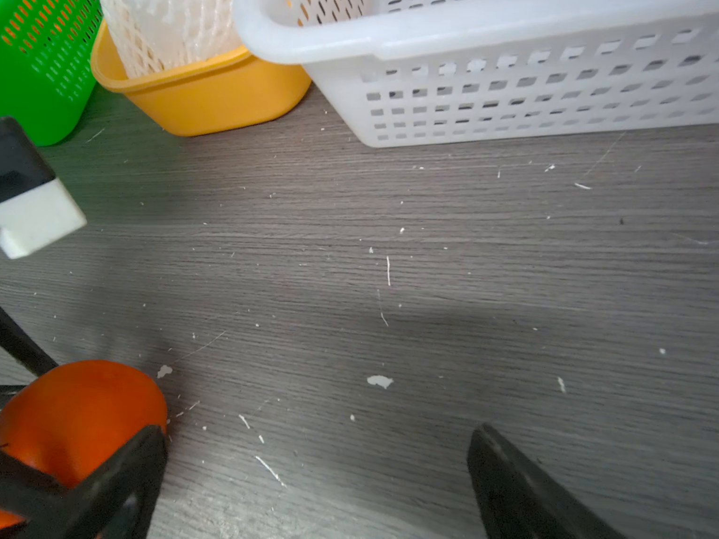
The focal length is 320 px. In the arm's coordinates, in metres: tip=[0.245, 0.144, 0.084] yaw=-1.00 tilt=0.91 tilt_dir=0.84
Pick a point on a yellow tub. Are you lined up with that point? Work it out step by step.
Yellow tub: at (204, 96)
Where the gripper would land, going straight down: (369, 426)
Error right in the image ≈ -0.093 m
Error up in the image ≈ 0.186 m
Image right, in the arm's axes = (cos(yaw), sin(yaw)) = (cos(-1.00), sin(-1.00)) = (0.540, -0.841)
Image up, in the arm's axes = (-sin(yaw), cos(yaw)) = (0.841, 0.540)
Move = error right × image right + error up × image up = -0.093 × (0.540, -0.841) + 0.186 × (0.841, 0.540) = (0.106, 0.179) m
Goal = tip + move = (0.245, 0.144) + (0.106, 0.179) = (0.351, 0.323) m
Length of the move = √(0.106² + 0.179²) = 0.208 m
Lined up (within 0.02 m)? 0.208 ≥ 0.02, so no
